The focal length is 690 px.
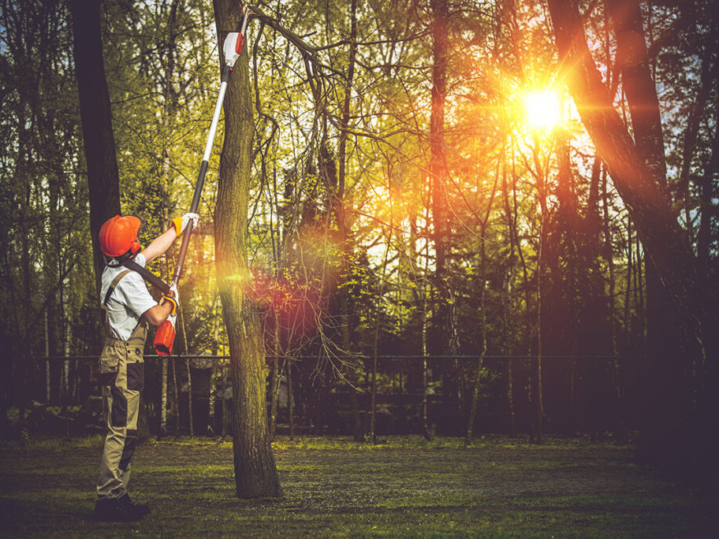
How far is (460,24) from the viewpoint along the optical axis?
402 inches

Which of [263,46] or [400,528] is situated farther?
[263,46]

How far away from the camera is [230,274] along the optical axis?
642 cm

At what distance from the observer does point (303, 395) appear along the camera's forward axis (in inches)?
623

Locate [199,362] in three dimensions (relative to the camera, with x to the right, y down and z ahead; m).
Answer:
(-4.23, 2.44, 18.12)

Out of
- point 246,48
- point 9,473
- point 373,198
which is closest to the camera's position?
point 246,48

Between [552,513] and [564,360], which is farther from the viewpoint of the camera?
[564,360]

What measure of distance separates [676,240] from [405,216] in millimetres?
3375

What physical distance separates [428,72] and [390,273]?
20.3 feet

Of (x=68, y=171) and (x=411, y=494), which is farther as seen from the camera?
(x=68, y=171)

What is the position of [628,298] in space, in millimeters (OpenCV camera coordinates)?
(7547, 806, 19268)

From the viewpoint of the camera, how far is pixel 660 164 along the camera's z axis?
32.8 ft

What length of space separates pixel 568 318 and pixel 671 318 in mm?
8696

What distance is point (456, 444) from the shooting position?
14083 millimetres

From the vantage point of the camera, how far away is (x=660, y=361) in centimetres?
960

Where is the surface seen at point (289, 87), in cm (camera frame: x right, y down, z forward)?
(-85, -220, 833)

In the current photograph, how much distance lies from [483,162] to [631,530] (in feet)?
35.5

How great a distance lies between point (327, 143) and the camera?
7.67m

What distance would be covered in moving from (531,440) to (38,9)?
41.1 feet

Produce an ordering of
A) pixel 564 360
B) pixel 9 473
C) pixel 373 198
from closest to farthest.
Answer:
1. pixel 9 473
2. pixel 373 198
3. pixel 564 360

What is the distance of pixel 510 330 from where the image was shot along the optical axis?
17.6 meters

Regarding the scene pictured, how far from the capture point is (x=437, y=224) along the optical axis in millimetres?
16989

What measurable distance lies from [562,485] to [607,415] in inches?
355
